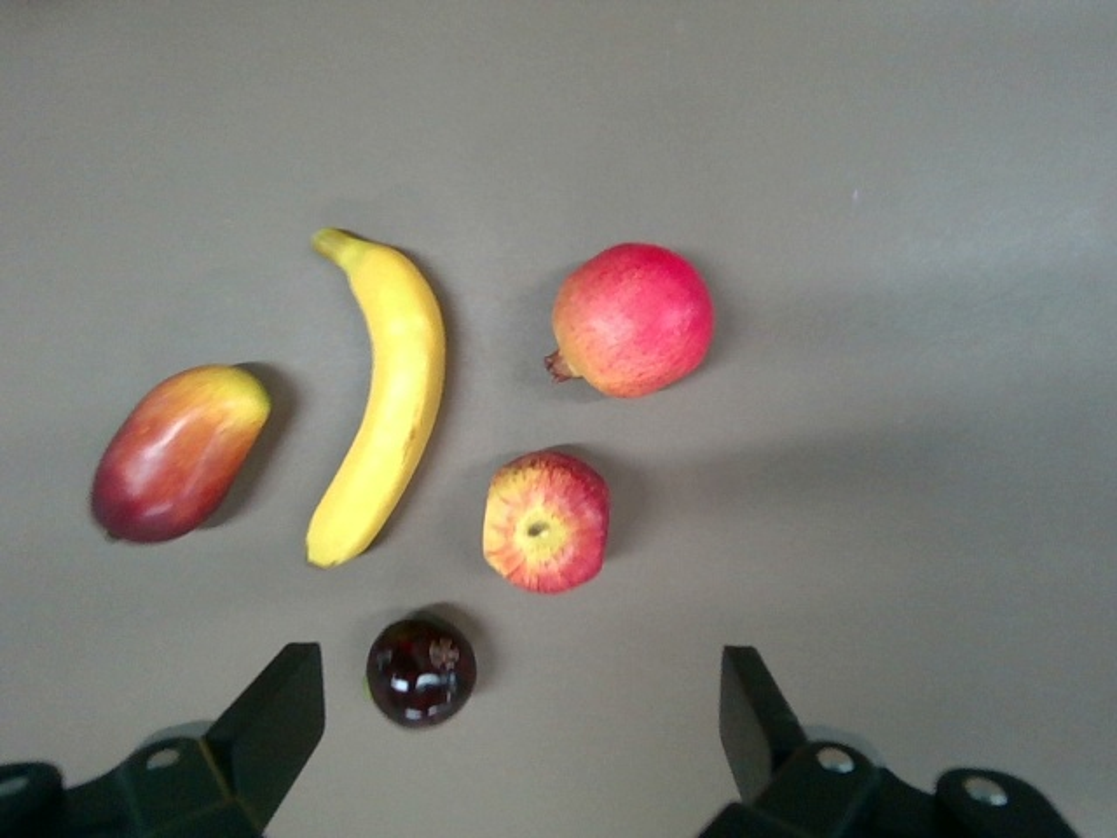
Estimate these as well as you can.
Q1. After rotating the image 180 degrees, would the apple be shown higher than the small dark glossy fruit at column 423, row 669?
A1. no

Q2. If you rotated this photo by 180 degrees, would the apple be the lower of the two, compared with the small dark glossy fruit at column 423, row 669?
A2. yes

